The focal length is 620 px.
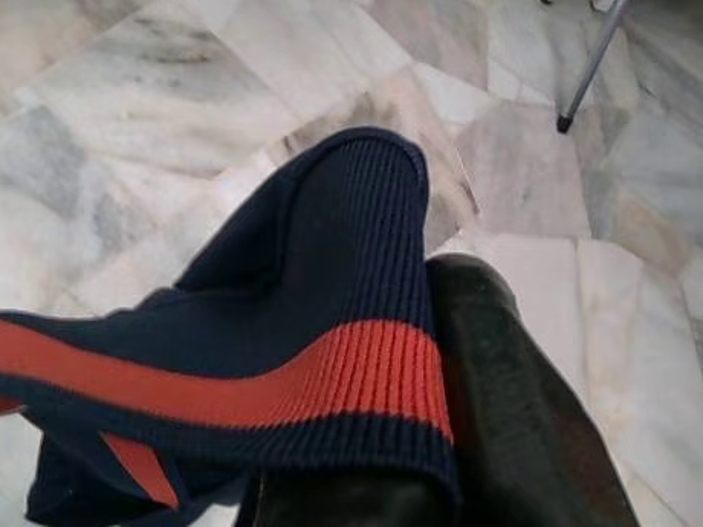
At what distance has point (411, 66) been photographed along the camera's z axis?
1227 mm

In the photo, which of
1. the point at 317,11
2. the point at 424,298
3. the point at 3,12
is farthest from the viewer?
the point at 317,11

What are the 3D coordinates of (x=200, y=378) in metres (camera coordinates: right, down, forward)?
(-0.019, 0.015, 0.081)

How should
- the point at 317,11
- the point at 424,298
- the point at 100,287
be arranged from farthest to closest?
1. the point at 317,11
2. the point at 100,287
3. the point at 424,298

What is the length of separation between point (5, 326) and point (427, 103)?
1.15 metres

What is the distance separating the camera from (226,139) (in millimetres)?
1025

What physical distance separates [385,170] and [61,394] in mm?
57

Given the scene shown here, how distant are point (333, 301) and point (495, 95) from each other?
128.3cm

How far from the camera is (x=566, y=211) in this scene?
1184 mm

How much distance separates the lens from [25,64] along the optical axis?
3.203 ft

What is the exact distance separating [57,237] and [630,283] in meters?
0.98

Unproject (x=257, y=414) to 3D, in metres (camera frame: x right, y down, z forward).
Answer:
(-0.010, 0.016, 0.066)

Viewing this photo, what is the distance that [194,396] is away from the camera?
0.08m

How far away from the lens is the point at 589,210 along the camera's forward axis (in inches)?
47.37

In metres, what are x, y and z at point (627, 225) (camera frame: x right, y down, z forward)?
(0.556, -0.077, 1.219)

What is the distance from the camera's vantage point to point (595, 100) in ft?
4.46

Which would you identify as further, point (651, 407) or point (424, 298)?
point (651, 407)

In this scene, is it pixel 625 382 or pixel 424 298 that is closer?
pixel 424 298

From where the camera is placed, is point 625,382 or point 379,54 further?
point 379,54

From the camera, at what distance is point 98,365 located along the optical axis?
0.09 meters

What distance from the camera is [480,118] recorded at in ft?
4.01

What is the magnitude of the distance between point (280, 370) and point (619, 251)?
4.040ft

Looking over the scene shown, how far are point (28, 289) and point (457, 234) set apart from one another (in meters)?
0.67
